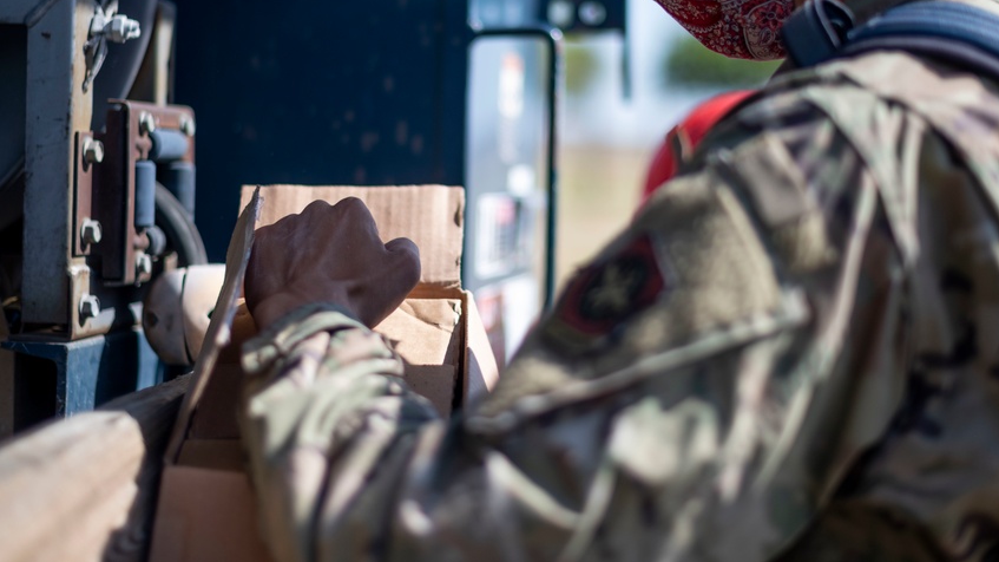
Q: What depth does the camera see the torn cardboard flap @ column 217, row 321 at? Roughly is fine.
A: 110 cm
